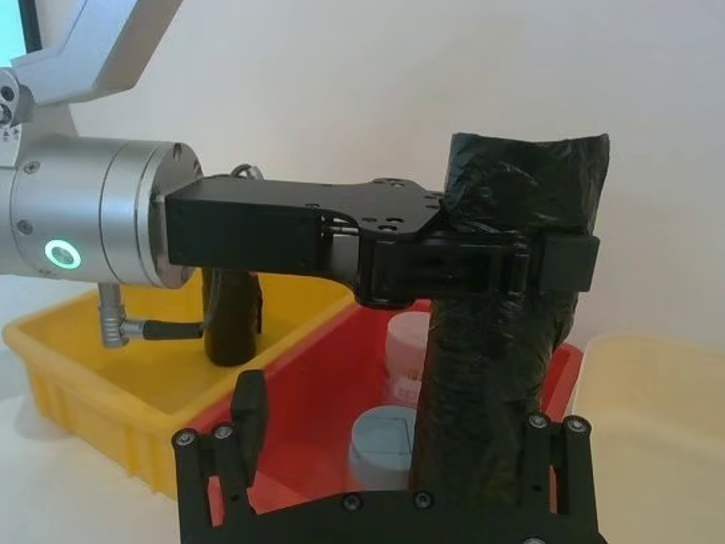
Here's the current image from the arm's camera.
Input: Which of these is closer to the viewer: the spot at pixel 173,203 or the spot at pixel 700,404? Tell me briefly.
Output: The spot at pixel 173,203, I think.
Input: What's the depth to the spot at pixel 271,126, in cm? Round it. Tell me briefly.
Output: Looks like 61 centimetres.
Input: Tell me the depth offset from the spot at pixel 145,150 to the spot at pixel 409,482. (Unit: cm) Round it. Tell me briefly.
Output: The spot at pixel 409,482 sits 5 centimetres further back.
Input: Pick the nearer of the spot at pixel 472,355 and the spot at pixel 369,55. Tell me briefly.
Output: The spot at pixel 472,355, by the look of it.
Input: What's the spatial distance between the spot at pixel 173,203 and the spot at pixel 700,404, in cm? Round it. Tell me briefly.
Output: roughly 43 centimetres
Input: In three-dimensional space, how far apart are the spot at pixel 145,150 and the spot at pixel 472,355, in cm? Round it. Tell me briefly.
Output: Approximately 14 centimetres.
